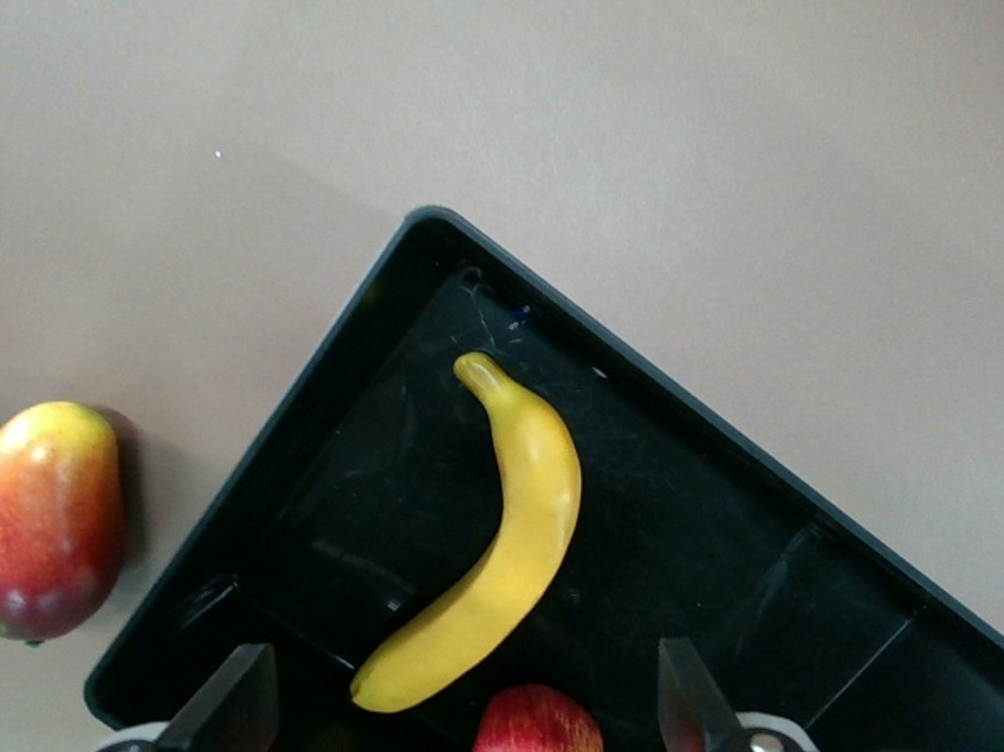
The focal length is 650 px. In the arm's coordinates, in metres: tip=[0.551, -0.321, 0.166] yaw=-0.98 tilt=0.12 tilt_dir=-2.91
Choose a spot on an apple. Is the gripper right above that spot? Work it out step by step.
Apple: at (531, 751)
Spot straight below the gripper: (502, 483)
Offset right in the image ≈ 0.012 m
Offset up in the image ≈ -0.118 m
Image right, in the arm's axes = (cos(yaw), sin(yaw)) = (cos(-0.98), sin(-0.98)) = (0.557, -0.830)
Image up, in the arm's axes = (-sin(yaw), cos(yaw)) = (0.830, 0.557)
Move = offset right × image right + offset up × image up = 0.012 × (0.557, -0.830) + (-0.118) × (0.830, 0.557) = (-0.091, -0.076) m
Goal = tip + move = (0.551, -0.321) + (-0.091, -0.076) = (0.460, -0.397) m
Distance to move = √((-0.091)² + (-0.076)²) = 0.119 m
Lined up (within 0.02 m)? 0.119 ≥ 0.02, so no
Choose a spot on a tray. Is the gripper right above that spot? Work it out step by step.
Tray: at (774, 571)
Spot straight below the gripper: (502, 483)
Offset right in the image ≈ 0.139 m
Offset up in the image ≈ -0.059 m
Image right, in the arm's axes = (cos(yaw), sin(yaw)) = (cos(-0.98), sin(-0.98)) = (0.557, -0.830)
Image up, in the arm's axes = (-sin(yaw), cos(yaw)) = (0.830, 0.557)
Move = offset right × image right + offset up × image up = 0.139 × (0.557, -0.830) + (-0.059) × (0.830, 0.557) = (0.028, -0.148) m
Goal = tip + move = (0.551, -0.321) + (0.028, -0.148) = (0.579, -0.469) m
Distance to move = √(0.028² + (-0.148)²) = 0.151 m
Lined up (within 0.02 m)? 0.151 ≥ 0.02, so no
